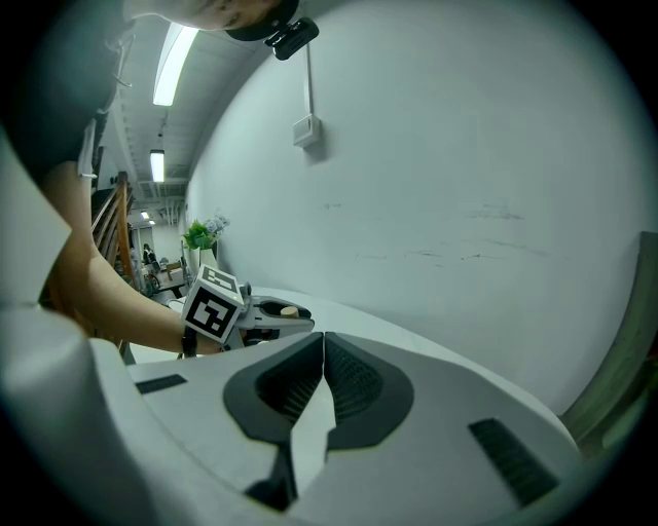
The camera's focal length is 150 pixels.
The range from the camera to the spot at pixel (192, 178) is 2.02 metres.
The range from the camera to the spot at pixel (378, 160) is 0.33 metres.
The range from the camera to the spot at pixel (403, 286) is 0.35 metres.
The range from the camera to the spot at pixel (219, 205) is 1.07 metres.
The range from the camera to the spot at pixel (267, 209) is 0.63 metres.
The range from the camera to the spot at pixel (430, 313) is 0.32 metres.
